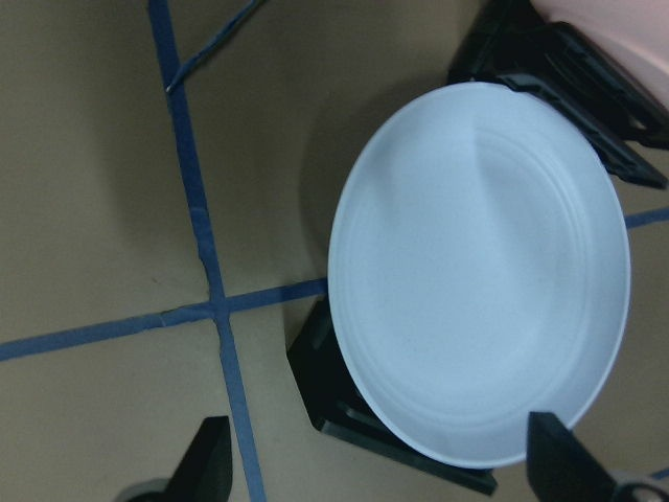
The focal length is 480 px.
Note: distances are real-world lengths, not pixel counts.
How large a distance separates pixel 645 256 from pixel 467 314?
0.527ft

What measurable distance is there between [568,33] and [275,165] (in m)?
0.164

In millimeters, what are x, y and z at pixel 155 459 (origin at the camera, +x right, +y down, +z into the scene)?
(-104, 118, 272)

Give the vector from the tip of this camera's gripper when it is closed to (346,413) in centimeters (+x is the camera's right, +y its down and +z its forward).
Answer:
(-0.8, 2.6, 9.0)

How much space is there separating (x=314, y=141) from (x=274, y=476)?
20.3 cm

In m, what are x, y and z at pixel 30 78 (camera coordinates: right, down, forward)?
(-0.138, -0.076, 0.215)

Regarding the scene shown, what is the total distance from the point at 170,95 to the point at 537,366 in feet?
0.841

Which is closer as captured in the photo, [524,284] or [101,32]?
[101,32]

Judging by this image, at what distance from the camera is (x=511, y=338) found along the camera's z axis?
0.294 metres

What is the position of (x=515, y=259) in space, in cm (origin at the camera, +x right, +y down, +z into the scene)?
(10.5, 0.6, 28.8)

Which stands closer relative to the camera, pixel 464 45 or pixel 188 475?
pixel 188 475

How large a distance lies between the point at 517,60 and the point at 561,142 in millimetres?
51

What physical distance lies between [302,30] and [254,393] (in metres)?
0.199

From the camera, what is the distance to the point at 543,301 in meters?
0.296

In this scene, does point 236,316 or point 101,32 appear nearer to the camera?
point 101,32

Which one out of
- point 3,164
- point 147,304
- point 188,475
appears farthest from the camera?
point 147,304

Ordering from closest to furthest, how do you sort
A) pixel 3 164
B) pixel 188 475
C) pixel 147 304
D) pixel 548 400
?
pixel 188 475, pixel 3 164, pixel 147 304, pixel 548 400

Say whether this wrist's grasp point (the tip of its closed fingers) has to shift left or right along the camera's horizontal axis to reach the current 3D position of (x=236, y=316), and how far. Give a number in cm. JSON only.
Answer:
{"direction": "left", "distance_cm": 6.8}

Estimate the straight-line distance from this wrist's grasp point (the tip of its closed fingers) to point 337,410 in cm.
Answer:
9.5

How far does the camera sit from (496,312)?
0.290 metres

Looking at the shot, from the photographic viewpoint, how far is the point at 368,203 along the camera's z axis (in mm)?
255

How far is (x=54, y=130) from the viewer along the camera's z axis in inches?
8.72

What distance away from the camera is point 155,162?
0.236 m

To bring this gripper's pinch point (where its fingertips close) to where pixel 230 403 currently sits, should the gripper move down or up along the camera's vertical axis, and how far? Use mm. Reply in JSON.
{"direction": "down", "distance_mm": 29}

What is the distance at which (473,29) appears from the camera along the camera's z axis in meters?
0.268

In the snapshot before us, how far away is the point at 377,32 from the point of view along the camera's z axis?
25.4cm

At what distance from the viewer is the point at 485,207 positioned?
0.904 ft
